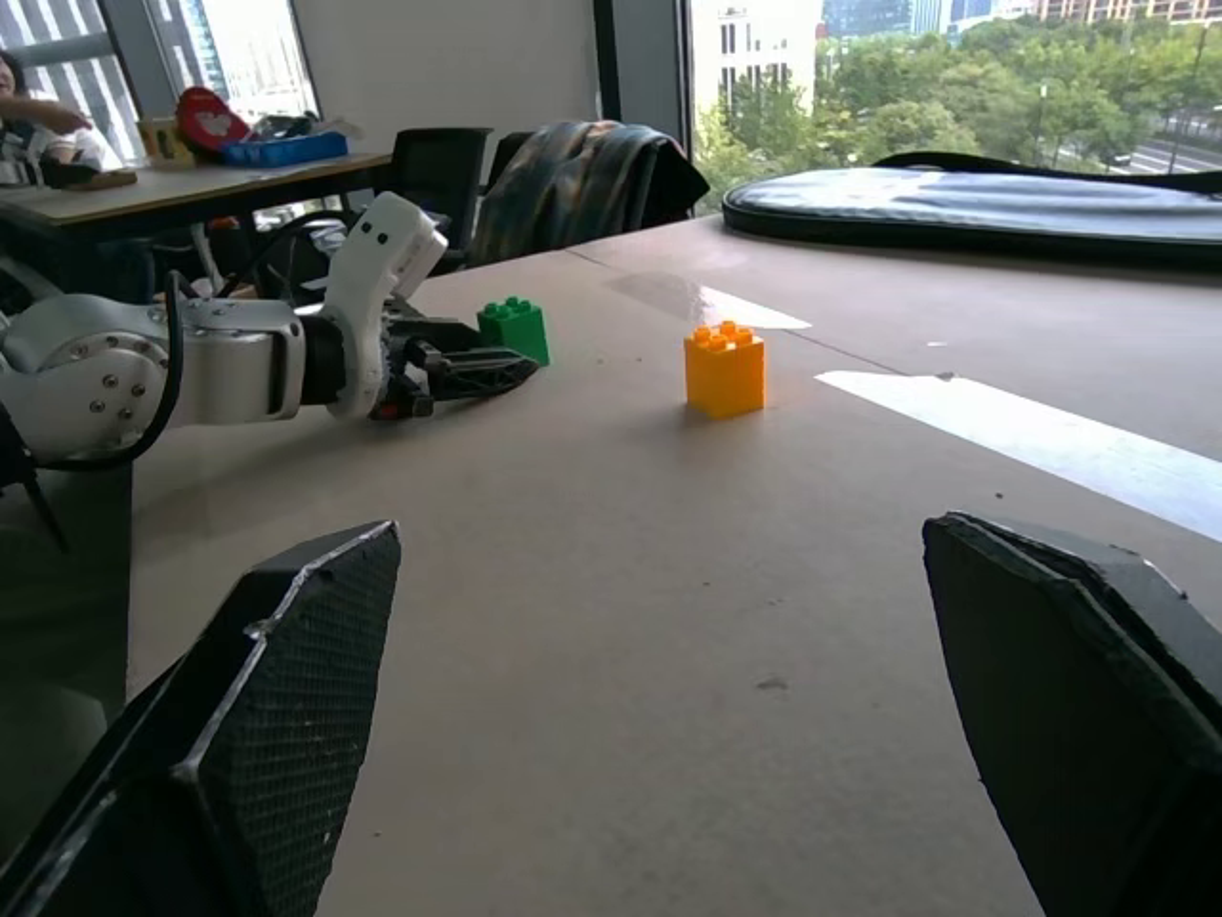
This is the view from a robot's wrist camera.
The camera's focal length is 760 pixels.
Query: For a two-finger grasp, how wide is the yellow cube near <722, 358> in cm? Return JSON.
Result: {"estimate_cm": 4.0}
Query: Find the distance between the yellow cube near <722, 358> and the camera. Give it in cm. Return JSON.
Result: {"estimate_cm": 38.3}
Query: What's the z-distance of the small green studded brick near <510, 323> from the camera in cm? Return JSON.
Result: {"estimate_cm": 46.1}
